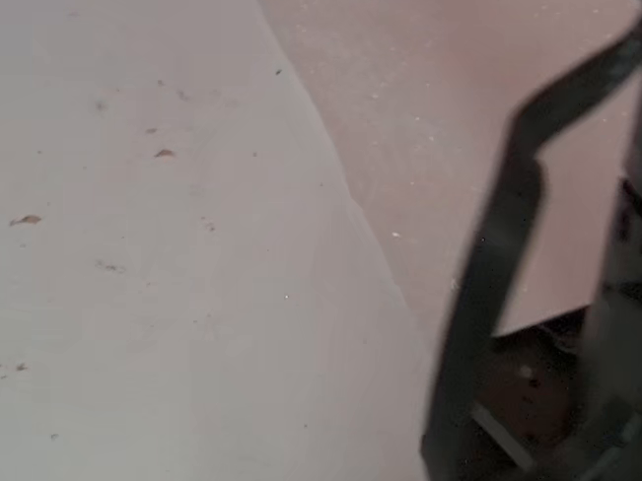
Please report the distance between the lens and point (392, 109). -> approximately 0.350 m
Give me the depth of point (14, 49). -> approximately 0.288 m
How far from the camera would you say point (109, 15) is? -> approximately 0.315 m
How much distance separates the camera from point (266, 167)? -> approximately 0.302 m
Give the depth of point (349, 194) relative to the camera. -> approximately 0.311 m
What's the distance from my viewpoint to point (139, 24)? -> approximately 0.319 m
